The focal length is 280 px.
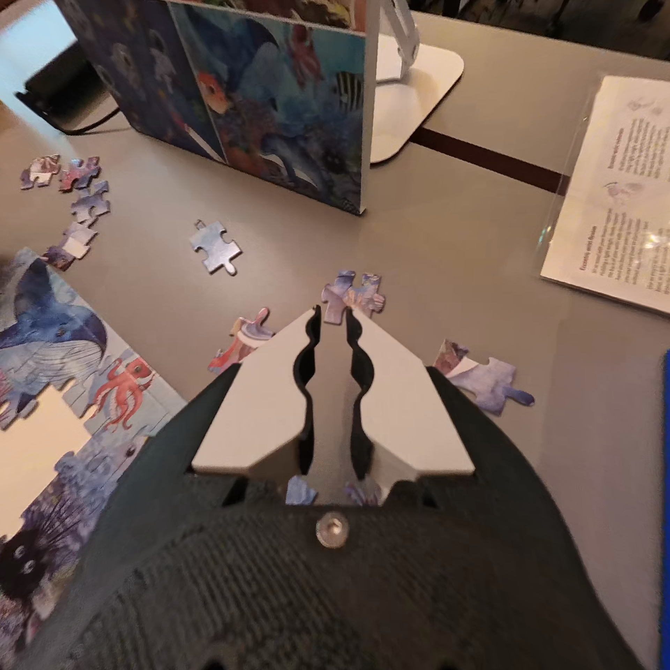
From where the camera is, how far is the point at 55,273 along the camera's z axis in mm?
266

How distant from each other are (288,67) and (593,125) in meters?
0.252

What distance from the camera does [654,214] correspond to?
0.660 ft

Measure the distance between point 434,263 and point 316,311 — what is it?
0.428 ft

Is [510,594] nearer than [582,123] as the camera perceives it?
Yes

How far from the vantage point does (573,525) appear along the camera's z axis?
0.151 meters

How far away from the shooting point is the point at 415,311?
0.205 m

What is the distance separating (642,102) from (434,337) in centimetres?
27.3

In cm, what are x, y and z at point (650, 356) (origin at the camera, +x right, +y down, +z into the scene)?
(19.5, 1.3, 17.3)

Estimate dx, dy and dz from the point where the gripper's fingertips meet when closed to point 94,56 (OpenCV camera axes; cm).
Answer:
(-22.5, -24.6, 11.0)

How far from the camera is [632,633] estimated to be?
134mm

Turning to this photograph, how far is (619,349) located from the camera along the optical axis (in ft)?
0.581

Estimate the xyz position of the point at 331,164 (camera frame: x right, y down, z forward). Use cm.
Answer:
(-0.3, -13.0, 21.4)

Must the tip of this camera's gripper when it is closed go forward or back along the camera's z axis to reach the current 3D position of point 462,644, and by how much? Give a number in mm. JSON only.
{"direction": "back", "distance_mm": 114}

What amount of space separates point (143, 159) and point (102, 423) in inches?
10.88

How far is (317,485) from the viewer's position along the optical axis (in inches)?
6.90

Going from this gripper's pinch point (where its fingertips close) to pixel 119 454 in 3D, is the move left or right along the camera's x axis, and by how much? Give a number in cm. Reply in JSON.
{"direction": "left", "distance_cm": 15.3}

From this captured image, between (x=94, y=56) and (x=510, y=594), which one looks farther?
(x=94, y=56)

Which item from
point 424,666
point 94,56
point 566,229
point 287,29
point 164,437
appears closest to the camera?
point 424,666

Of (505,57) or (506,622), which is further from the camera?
(505,57)

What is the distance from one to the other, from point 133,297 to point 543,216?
0.342m

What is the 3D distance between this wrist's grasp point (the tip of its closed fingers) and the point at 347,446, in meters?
0.091

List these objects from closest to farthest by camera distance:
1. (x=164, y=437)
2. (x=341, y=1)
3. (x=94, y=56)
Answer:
(x=164, y=437)
(x=341, y=1)
(x=94, y=56)

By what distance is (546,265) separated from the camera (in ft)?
0.655

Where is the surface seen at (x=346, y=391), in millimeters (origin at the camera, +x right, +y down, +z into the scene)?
(8, 38, 193)

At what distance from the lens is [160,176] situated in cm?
29.3
